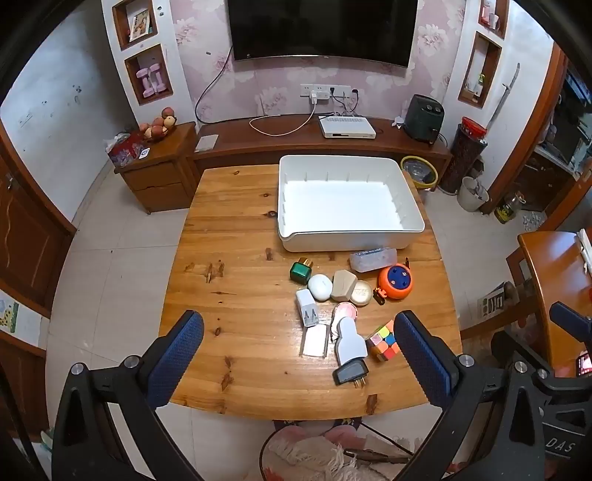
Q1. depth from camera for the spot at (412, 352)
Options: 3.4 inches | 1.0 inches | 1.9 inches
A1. 3.4 inches

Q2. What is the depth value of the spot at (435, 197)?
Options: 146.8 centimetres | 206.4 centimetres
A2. 146.8 centimetres

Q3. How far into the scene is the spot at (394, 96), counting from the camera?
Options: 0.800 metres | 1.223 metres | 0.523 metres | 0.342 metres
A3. 1.223 metres

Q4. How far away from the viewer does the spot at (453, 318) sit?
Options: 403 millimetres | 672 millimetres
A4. 403 millimetres

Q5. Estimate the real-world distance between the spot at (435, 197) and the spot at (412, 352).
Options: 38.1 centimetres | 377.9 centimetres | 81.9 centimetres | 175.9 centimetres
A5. 175.9 centimetres

